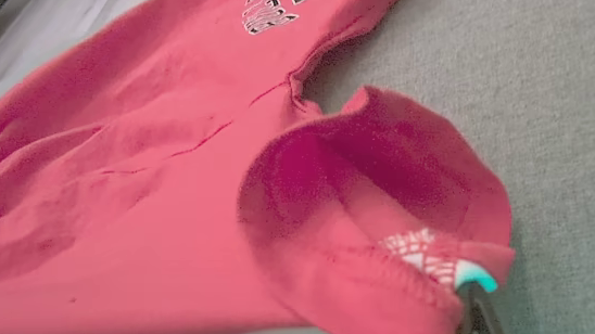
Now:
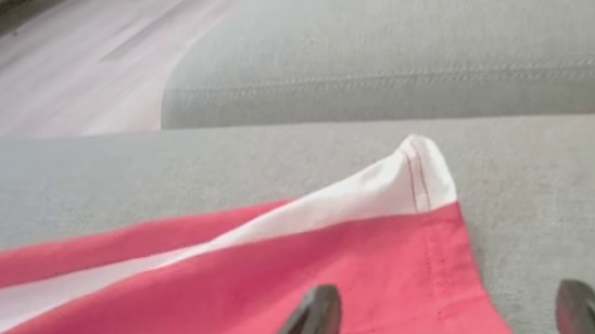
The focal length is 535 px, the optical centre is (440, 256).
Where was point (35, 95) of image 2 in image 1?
hidden
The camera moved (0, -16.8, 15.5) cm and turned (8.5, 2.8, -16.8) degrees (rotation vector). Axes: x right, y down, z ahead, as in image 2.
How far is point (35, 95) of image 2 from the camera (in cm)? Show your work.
Same point in image 1: hidden, so can't triangulate
Depth by eye ≈ 153.2 cm
